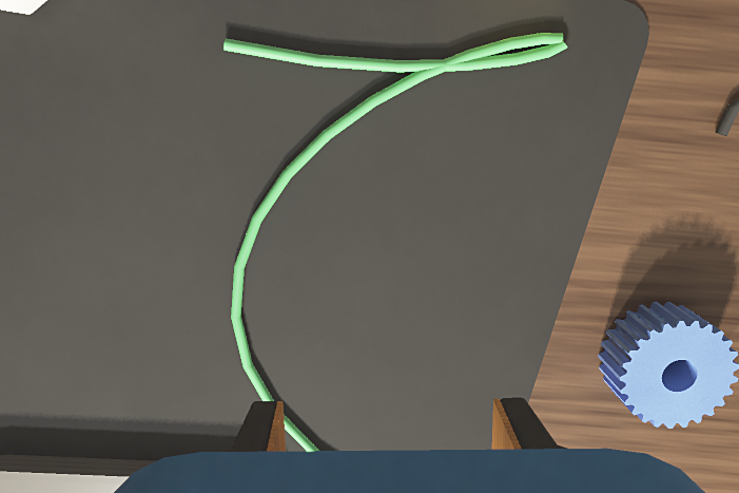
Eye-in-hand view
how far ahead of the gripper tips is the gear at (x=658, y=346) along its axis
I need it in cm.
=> 7.8 centimetres.
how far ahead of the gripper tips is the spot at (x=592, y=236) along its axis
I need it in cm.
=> 9.7 centimetres.
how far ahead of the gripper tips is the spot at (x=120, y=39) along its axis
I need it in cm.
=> 8.8 centimetres.
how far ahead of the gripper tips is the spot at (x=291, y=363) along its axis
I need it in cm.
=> 9.2 centimetres.
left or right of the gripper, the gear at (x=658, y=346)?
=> Right.
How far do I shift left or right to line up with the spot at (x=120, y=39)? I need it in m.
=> Left 0.091 metres.
